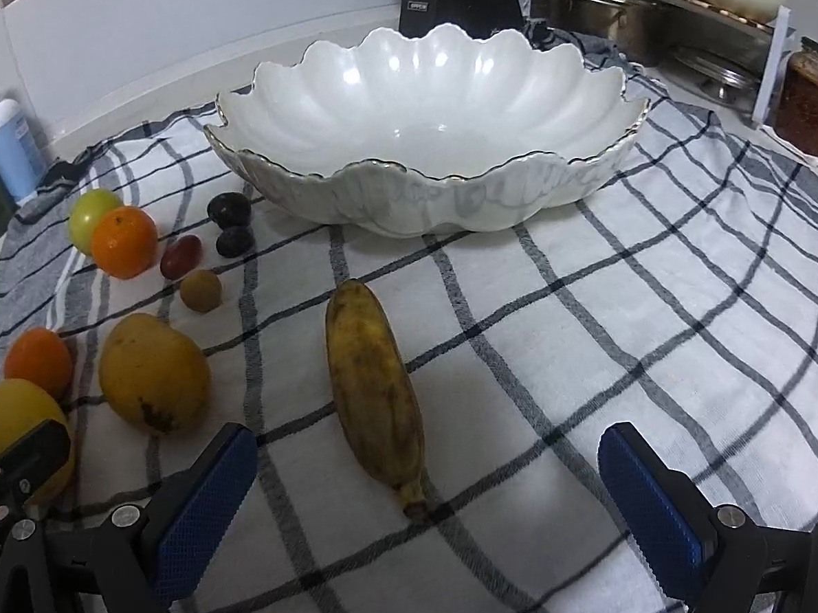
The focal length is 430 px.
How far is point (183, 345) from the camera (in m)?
0.155
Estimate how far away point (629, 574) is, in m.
0.120
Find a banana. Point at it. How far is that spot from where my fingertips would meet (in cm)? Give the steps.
Where the fingertips would meet: at (429, 420), depth: about 12.9 cm
Banana: at (376, 394), depth: about 14.7 cm
Forward = object depth - fingertip depth = 14.7 - 12.9 = 1.8 cm
Right of the fingertips: about -1.9 cm
Down from the fingertips: about -0.5 cm
Distance = sqrt(forward^2 + right^2 + down^2) = sqrt(1.8^2 + (-1.9)^2 + (-0.5)^2) = 2.7 cm
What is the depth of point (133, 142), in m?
0.360
